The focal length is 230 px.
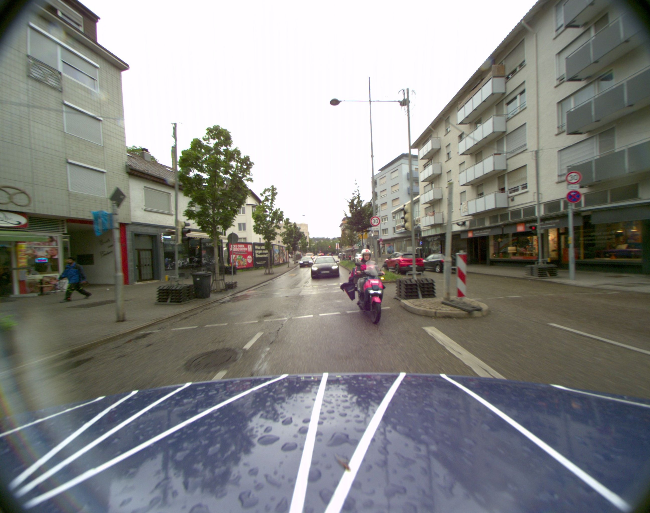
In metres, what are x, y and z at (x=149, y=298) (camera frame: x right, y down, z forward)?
(-7.68, 1.71, 9.94)

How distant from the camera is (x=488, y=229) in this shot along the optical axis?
53.1 feet

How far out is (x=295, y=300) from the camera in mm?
8909

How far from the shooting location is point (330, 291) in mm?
10246

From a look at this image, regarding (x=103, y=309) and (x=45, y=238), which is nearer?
(x=103, y=309)

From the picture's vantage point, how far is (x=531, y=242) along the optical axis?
16151 mm

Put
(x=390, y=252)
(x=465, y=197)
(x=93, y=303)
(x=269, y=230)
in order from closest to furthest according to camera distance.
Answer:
(x=93, y=303), (x=269, y=230), (x=465, y=197), (x=390, y=252)

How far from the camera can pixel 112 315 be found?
7136mm

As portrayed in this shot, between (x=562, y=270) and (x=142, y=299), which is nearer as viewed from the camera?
(x=142, y=299)

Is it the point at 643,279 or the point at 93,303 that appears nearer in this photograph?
the point at 93,303

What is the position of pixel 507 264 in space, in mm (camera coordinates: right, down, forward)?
(14069, 460, 17745)

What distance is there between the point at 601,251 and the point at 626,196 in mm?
5969

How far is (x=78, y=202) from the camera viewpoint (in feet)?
36.9

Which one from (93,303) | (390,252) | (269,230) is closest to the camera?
(93,303)

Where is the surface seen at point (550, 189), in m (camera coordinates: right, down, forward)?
(13.67, -4.23, 13.93)

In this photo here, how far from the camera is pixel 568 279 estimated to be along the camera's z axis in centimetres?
1138

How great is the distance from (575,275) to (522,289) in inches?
222

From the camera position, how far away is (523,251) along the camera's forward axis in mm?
18592

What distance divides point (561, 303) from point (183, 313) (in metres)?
11.7

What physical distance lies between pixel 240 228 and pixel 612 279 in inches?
2337

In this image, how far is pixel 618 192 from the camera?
10.9 metres

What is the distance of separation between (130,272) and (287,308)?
11947 mm

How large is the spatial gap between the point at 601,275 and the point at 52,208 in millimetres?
26575
